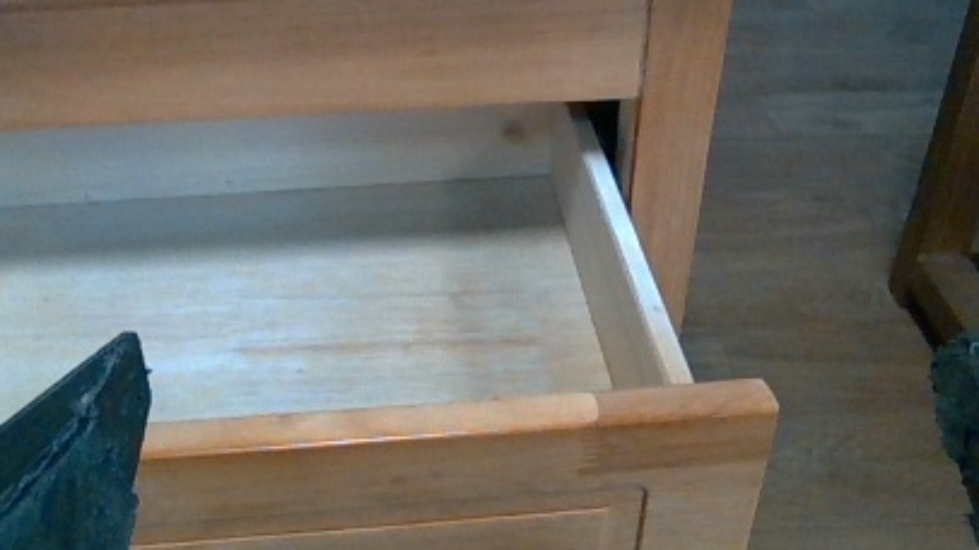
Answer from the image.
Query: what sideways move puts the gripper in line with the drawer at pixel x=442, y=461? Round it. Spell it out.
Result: left one centimetre
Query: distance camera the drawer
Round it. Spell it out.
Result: twenty-nine centimetres
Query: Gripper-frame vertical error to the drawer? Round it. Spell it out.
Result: down sixteen centimetres
